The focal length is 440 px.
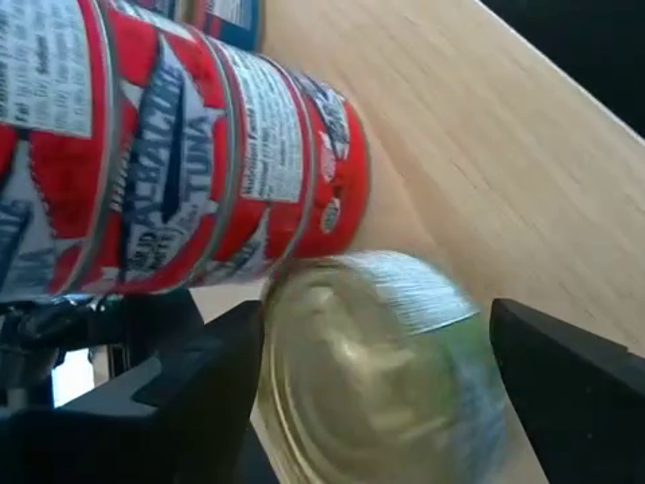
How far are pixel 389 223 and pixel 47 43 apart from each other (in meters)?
0.11

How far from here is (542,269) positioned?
0.408 feet

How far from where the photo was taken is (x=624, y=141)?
0.366 ft

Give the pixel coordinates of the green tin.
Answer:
(372,363)

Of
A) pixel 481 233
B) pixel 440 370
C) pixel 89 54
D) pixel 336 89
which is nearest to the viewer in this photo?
pixel 89 54

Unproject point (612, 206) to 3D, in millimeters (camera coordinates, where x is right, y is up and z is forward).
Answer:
(77, 10, 113)

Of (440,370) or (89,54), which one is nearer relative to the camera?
(89,54)

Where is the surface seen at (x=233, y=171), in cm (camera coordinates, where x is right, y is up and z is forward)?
(-2.3, 1.8, 11.6)

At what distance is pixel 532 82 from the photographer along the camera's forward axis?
125 millimetres

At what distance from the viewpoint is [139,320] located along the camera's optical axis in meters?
0.59

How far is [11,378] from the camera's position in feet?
1.59

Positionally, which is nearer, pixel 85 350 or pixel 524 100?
pixel 524 100

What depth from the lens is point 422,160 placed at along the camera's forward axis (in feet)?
0.49

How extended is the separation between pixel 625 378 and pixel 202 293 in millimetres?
215

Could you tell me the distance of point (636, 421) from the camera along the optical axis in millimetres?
59

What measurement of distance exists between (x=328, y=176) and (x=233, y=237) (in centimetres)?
3.8

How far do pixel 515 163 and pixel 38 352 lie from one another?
55.8 centimetres

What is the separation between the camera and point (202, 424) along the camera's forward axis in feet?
0.23
